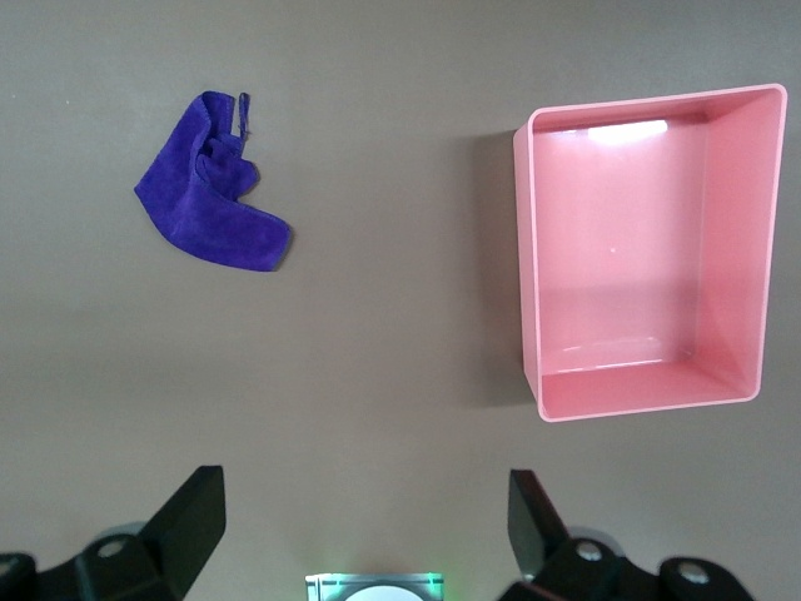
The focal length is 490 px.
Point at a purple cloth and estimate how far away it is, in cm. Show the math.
Pixel: (198, 175)
Opposite edges: (183, 116), (230, 265)
Size in pixels = √((230 − 183)² + (265 − 116)²) = 156 px
True size ≈ 16.9 cm
Depth = focal length × true size / size in pixels = 490 × 16.9 / 156 = 53.1 cm
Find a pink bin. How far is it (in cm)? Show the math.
Pixel: (646, 197)
Opposite edges: (648, 99), (663, 409)
Size in pixels = √((663 − 648)² + (409 − 99)²) = 310 px
True size ≈ 32.4 cm
Depth = focal length × true size / size in pixels = 490 × 32.4 / 310 = 51.2 cm
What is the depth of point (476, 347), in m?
0.604
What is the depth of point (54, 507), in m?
0.653
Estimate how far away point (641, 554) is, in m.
0.683
